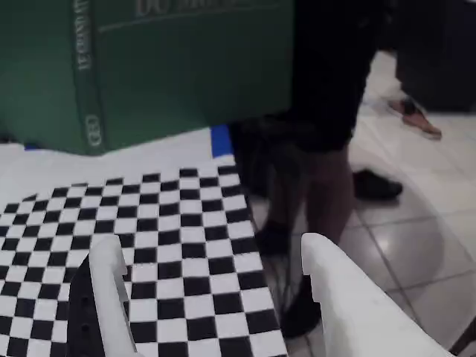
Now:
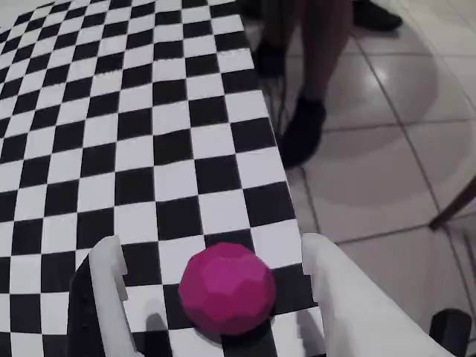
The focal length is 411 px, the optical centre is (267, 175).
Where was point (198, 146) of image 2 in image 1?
[220, 329]
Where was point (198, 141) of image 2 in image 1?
[221, 326]
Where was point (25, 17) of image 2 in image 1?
[60, 190]
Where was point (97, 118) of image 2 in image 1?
[138, 300]
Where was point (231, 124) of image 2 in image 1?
[246, 313]
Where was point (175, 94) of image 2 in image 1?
[200, 287]
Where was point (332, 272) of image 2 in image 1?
out of view
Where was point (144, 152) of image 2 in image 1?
[179, 331]
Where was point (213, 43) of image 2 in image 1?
[229, 245]
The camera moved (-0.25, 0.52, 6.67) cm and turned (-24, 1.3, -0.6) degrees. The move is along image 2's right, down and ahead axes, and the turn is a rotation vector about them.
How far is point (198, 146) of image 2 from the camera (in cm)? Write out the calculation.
Same point in image 1: (220, 329)
Lens distortion: too large to triangulate
Depth ≈ 20.0 cm
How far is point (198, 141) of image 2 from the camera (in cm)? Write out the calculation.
Same point in image 1: (221, 326)
Lens distortion: too large to triangulate
Depth ≈ 20.1 cm
